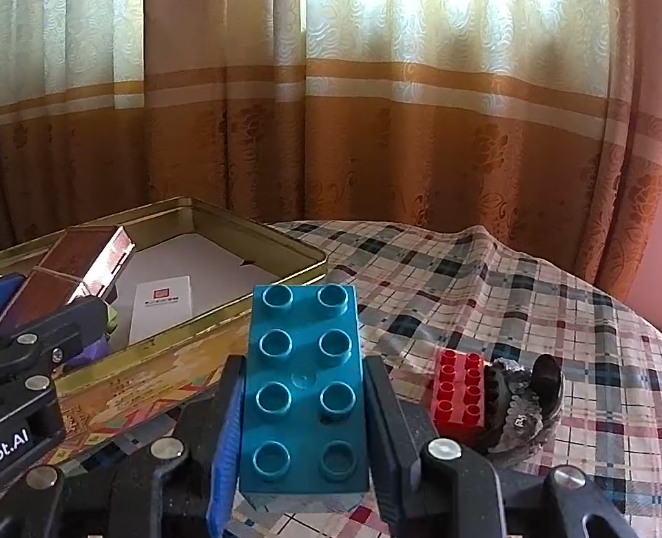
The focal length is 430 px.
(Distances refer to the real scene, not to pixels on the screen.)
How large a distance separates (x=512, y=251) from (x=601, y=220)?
25.8 cm

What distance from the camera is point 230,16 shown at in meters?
0.684

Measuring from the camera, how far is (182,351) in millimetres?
215

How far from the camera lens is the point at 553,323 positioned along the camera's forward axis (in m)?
0.312

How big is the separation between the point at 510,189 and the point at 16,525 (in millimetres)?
714

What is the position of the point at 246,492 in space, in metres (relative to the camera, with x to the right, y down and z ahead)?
(-0.019, 0.053, 0.088)

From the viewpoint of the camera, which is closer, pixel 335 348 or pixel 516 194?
pixel 335 348

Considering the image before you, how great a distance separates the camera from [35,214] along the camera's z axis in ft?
3.756

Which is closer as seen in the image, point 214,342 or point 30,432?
point 30,432

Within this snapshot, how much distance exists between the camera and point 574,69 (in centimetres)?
53.4

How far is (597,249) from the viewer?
56.4 centimetres

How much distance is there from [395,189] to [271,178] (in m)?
0.243

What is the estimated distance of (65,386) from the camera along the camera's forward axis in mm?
162

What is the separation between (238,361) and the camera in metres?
0.109

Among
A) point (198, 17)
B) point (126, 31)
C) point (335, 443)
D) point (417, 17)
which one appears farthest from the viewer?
point (126, 31)

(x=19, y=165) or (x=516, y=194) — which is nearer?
(x=516, y=194)

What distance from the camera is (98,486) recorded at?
65mm

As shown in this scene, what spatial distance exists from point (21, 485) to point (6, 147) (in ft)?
4.878

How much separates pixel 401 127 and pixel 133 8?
2.116 feet

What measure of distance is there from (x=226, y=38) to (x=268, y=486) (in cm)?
80.5

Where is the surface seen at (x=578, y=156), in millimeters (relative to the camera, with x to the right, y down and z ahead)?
(390, -172, 564)

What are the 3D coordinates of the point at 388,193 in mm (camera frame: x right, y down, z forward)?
(99, -129, 716)

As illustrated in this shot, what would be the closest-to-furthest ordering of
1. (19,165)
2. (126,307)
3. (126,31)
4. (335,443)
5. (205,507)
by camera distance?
1. (205,507)
2. (335,443)
3. (126,307)
4. (126,31)
5. (19,165)
